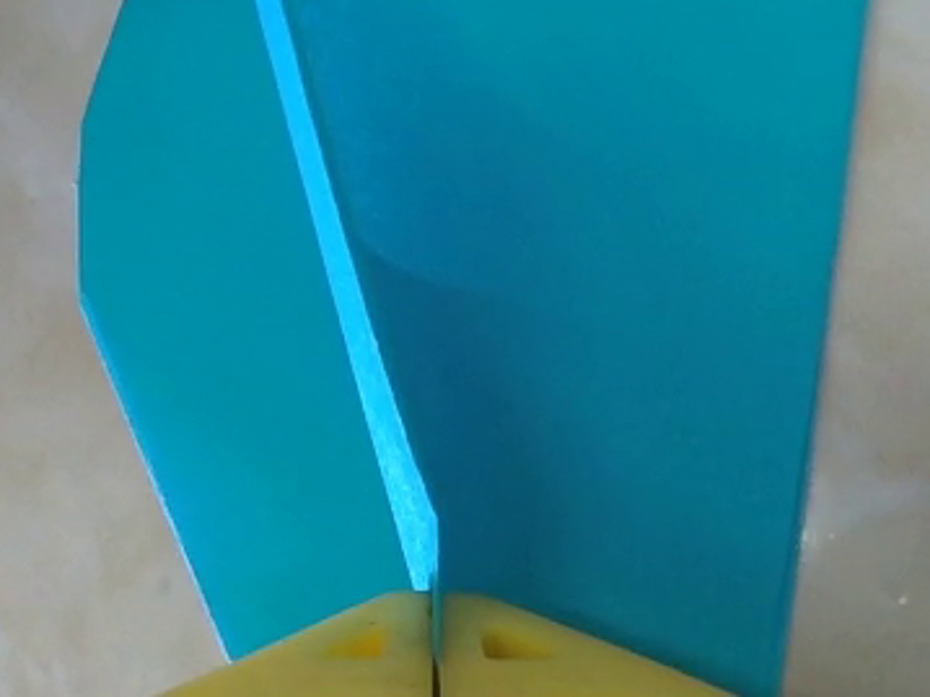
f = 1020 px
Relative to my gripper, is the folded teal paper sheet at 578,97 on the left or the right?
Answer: Right, no doubt.
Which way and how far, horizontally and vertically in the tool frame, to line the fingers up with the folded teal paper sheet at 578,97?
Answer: You'd move 1.7cm to the right and 4.0cm up.
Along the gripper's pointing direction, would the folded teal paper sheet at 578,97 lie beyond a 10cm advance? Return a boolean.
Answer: false
